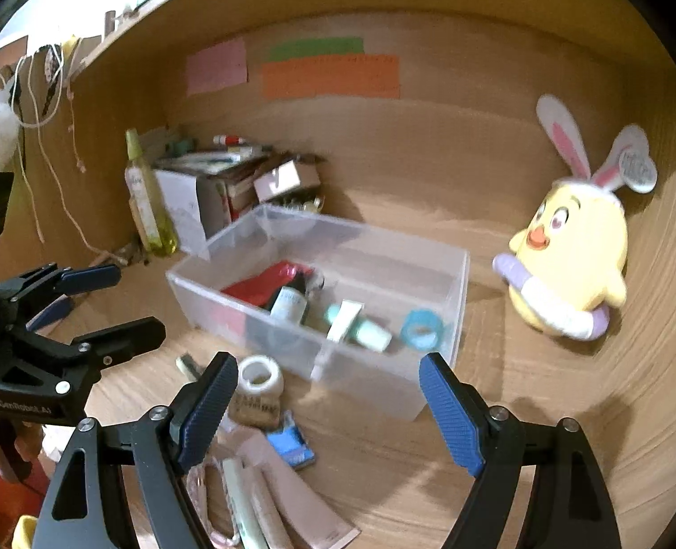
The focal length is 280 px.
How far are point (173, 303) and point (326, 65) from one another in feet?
1.248

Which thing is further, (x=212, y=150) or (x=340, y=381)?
(x=212, y=150)

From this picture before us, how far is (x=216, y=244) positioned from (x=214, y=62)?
13.74 inches

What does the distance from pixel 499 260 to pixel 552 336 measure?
12.0cm

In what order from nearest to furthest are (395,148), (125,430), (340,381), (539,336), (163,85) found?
(125,430) → (340,381) → (539,336) → (395,148) → (163,85)

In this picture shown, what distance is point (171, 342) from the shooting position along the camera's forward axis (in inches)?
10.22

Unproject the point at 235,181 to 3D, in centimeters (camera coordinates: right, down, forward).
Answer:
(-14.2, -13.1, 35.3)

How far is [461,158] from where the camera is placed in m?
0.316

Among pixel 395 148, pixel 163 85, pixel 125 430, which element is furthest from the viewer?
pixel 163 85

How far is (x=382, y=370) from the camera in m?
0.167

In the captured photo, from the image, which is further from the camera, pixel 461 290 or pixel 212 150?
pixel 212 150

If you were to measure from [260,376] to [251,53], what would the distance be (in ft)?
1.481

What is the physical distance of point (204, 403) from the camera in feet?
0.245

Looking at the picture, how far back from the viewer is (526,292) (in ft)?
0.715

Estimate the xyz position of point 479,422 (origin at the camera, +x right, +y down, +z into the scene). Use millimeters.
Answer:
(43, 44, 66)

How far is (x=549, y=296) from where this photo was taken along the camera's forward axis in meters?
0.201

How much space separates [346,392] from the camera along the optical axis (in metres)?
0.214

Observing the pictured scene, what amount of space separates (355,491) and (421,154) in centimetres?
37.8

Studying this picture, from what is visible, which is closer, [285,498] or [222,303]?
[285,498]

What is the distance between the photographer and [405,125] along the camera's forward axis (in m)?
0.320

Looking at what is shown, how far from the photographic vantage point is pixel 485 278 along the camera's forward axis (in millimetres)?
344

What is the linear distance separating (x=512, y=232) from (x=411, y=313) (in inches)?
8.87

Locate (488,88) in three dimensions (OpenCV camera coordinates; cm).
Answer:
(18.7, -22.9, 24.5)
